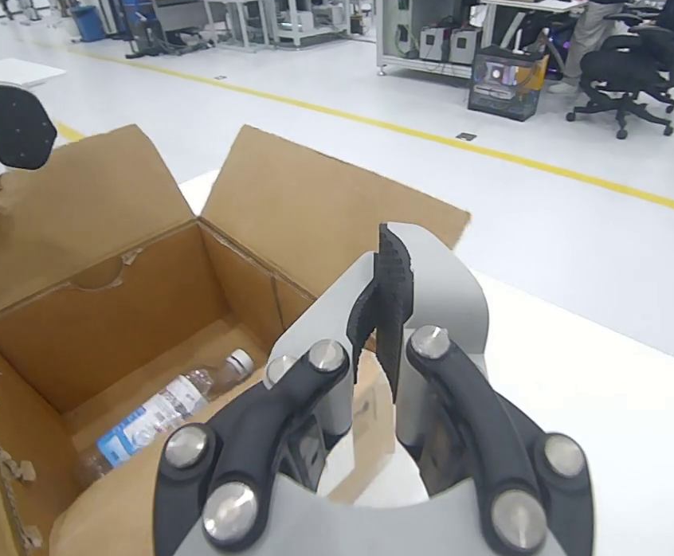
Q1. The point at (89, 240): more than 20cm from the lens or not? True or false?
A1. true

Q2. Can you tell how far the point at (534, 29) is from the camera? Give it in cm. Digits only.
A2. 252.3

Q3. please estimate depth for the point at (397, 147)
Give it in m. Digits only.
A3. 2.337

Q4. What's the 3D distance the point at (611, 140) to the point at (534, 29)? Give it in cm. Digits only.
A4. 106.5

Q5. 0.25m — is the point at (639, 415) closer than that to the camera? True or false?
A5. false

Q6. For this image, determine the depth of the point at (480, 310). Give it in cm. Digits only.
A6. 9.3

